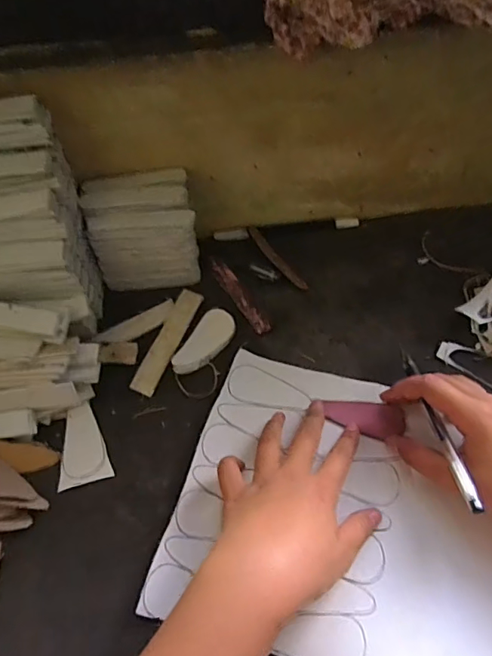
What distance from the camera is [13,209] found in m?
0.375

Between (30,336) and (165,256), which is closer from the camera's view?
(30,336)

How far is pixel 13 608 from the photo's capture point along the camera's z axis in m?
0.336

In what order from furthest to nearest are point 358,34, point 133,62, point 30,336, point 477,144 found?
point 477,144 > point 30,336 > point 133,62 > point 358,34

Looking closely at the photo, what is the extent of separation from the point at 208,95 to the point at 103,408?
267 millimetres

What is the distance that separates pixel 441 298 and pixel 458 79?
0.592 feet

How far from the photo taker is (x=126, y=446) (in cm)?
39.6

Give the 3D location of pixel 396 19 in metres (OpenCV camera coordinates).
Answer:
(0.107, -0.220, 0.349)

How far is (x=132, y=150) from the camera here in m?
0.412

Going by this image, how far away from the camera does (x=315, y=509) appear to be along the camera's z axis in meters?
0.298

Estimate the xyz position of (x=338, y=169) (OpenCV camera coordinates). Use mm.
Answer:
(86, -148, 456)

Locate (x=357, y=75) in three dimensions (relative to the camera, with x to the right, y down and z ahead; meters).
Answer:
(0.086, -0.195, 0.377)

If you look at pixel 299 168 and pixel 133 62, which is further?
pixel 299 168

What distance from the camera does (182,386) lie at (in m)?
0.417

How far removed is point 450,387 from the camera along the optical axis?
0.335 metres

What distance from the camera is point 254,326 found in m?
0.446

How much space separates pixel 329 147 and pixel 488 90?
134mm

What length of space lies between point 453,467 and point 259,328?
198mm

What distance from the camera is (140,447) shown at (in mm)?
394

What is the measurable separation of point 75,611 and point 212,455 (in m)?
0.139

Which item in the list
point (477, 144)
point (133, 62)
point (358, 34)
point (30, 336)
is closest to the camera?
point (358, 34)

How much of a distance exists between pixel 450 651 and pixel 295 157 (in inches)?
15.47
